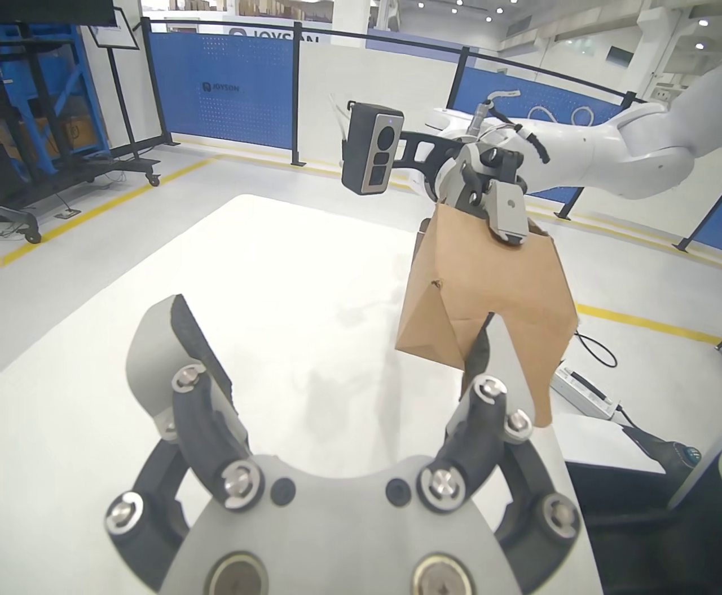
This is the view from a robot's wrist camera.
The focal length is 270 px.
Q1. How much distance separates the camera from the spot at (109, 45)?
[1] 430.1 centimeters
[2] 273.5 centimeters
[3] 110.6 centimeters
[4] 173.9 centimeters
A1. [4] 173.9 centimeters

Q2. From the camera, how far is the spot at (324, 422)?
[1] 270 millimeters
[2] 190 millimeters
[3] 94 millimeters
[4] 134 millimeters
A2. [1] 270 millimeters

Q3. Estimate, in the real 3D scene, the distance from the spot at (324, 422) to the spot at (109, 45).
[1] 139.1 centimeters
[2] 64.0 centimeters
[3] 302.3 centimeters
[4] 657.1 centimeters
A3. [3] 302.3 centimeters

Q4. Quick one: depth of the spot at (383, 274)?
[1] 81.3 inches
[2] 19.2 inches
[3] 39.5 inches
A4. [2] 19.2 inches

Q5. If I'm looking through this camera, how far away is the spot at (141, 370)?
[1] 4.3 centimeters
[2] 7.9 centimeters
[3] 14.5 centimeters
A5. [2] 7.9 centimeters

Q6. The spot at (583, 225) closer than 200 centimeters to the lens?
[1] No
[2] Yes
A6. [1] No

